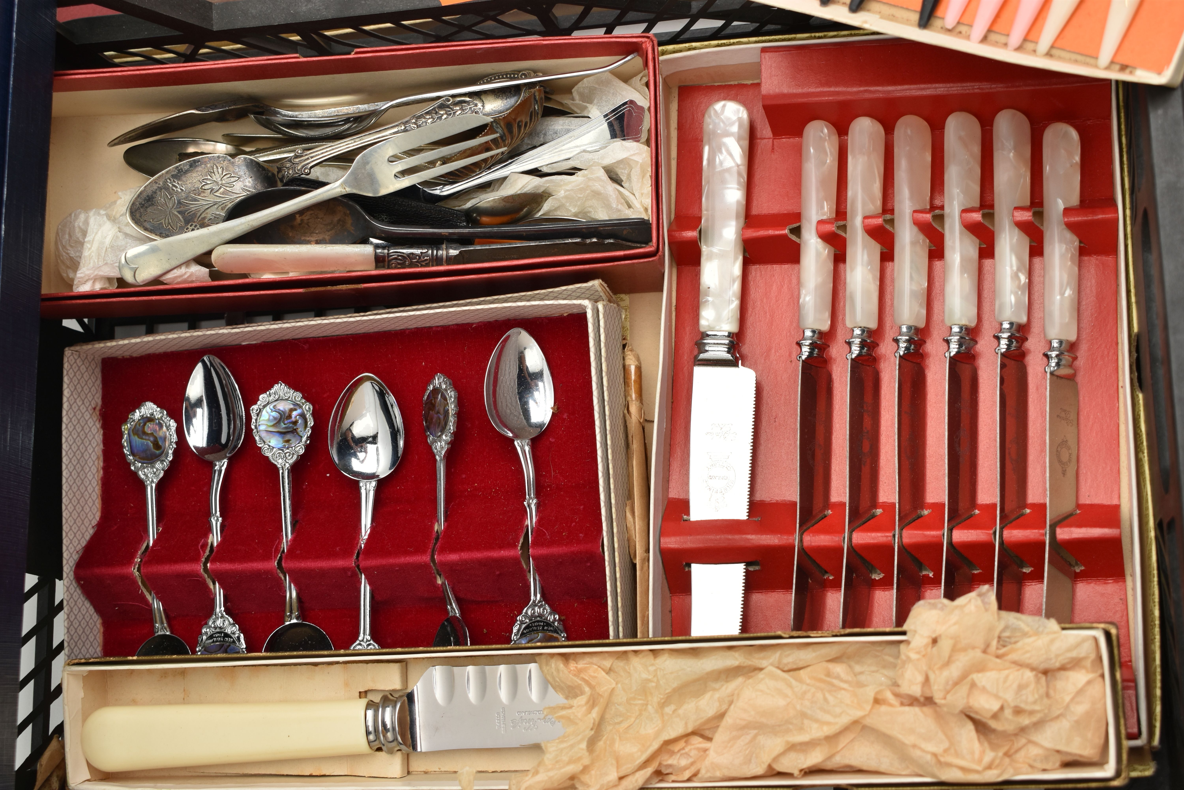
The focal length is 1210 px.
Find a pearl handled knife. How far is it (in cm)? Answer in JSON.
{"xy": [722, 366], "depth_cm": 45.0}
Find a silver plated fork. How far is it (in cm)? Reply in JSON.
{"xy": [358, 179], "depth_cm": 45.3}
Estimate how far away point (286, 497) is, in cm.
47.5
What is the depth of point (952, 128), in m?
0.444
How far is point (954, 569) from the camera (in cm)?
43.1
